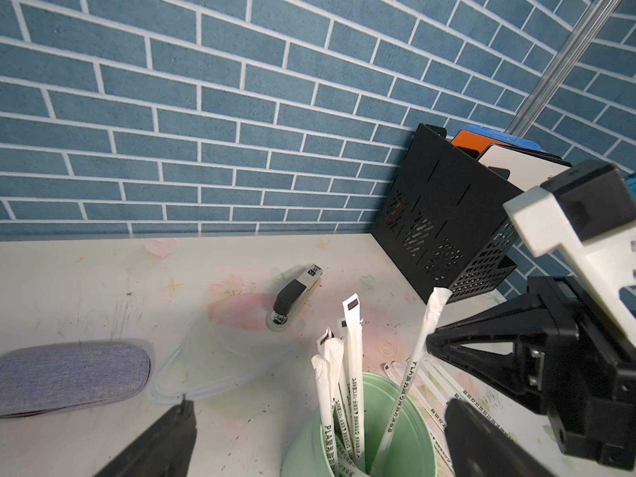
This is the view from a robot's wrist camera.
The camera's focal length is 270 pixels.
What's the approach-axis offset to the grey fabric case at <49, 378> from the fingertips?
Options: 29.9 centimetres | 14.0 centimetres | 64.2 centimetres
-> 14.0 centimetres
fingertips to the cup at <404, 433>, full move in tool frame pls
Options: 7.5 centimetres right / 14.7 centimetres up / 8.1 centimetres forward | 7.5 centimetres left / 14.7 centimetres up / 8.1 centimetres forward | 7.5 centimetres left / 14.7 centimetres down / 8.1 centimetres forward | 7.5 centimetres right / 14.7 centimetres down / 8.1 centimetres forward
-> 7.5 centimetres right / 14.7 centimetres down / 8.1 centimetres forward
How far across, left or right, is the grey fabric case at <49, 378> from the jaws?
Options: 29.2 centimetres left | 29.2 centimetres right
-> 29.2 centimetres left
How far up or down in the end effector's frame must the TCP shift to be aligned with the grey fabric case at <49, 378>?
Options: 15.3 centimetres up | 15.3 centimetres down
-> 15.3 centimetres down
